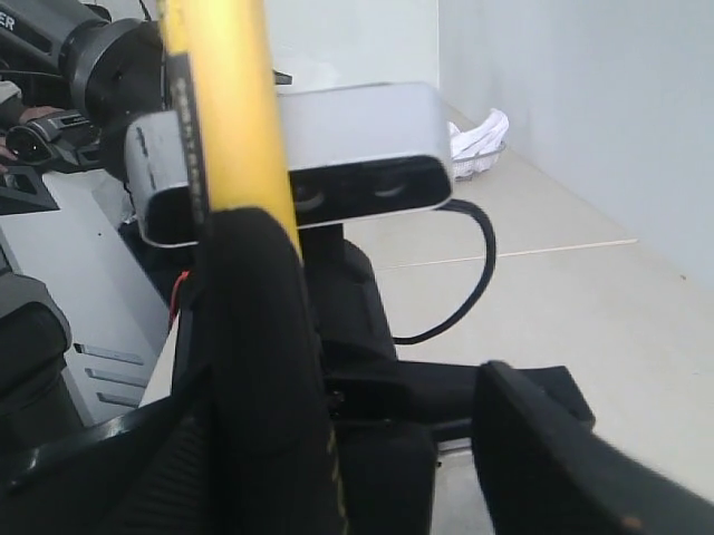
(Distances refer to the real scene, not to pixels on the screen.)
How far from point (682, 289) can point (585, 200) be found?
1.028 ft

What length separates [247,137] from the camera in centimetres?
10.3

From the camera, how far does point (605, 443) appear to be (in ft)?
0.277

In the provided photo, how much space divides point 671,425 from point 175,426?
0.558 meters

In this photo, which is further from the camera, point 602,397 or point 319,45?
point 319,45

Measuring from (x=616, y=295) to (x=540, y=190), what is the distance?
40.5 cm

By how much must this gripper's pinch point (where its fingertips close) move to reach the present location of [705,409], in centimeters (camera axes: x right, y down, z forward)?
(33.6, 12.4, 41.3)

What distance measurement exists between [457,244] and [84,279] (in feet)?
2.963

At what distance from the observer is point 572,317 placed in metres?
0.692

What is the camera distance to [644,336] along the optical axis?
0.644 m

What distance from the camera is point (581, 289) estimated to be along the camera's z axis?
74.8cm

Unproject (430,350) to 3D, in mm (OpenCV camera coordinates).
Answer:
(89, 124, 654)

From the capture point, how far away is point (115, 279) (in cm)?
131.1

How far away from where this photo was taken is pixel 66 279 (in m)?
1.304

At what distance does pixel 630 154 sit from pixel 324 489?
867mm

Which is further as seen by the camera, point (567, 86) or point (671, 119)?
point (567, 86)

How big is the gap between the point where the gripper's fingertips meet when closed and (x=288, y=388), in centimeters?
2.7

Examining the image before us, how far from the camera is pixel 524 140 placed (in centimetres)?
125.0

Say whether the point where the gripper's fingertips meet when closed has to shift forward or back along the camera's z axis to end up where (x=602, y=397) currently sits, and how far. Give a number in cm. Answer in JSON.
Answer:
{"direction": "forward", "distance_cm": 44.0}

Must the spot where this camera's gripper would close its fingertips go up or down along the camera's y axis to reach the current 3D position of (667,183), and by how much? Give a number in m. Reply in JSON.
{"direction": "up", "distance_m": 0.120}

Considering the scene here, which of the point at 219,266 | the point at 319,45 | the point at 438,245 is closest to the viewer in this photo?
the point at 219,266

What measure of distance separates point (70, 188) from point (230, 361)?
1287 mm

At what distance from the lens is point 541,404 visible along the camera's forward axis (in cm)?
9.5

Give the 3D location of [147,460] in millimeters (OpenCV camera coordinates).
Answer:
(-29, 30, 77)

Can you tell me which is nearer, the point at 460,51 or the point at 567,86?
the point at 567,86

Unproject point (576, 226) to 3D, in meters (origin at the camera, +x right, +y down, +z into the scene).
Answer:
(0.370, -0.032, 0.923)

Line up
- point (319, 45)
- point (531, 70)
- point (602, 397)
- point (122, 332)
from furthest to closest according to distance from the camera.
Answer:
1. point (319, 45)
2. point (122, 332)
3. point (531, 70)
4. point (602, 397)
